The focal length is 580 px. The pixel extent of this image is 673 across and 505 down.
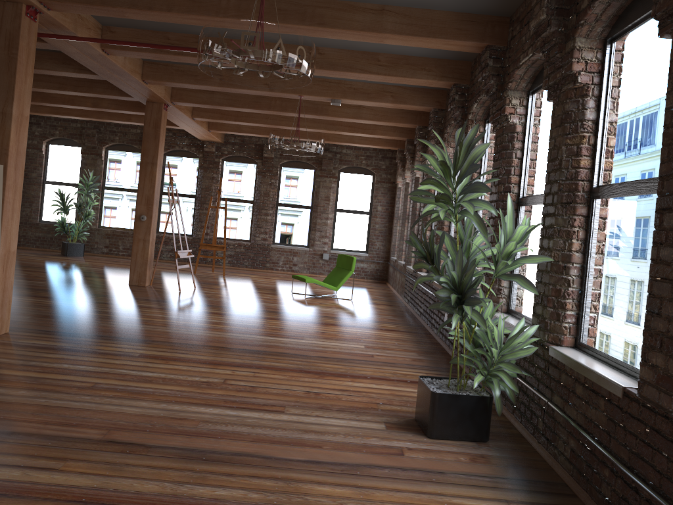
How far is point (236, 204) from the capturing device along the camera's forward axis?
14.7 m

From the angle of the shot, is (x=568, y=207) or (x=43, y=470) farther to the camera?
(x=568, y=207)

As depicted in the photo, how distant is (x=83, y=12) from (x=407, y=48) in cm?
338

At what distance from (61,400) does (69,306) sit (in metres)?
3.77

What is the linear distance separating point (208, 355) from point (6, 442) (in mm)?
2411

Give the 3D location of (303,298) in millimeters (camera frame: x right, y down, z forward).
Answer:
(-577, 1272, 10115)

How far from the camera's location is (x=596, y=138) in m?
3.76

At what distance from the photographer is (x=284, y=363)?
5449mm

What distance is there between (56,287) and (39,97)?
4441mm

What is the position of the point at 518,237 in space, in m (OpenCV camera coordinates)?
(1.12, 0.07, 3.58)

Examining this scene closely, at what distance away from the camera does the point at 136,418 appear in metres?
3.67

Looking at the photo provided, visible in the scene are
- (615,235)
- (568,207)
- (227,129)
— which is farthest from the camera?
(227,129)

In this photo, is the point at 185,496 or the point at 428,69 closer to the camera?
the point at 185,496

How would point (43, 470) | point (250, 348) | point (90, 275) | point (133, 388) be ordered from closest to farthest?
1. point (43, 470)
2. point (133, 388)
3. point (250, 348)
4. point (90, 275)

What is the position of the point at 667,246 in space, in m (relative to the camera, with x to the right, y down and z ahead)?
(1.47, 0.09, 2.58)

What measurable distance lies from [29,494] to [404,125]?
8208mm

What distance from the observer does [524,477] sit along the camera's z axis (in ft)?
10.9

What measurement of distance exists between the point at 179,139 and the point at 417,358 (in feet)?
33.6

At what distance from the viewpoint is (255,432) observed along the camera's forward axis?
3.62 meters

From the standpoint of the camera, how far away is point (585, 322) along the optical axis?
3696 mm

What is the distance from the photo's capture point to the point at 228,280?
11.8 metres

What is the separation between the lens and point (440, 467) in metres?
3.36

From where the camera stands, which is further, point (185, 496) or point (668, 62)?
point (668, 62)
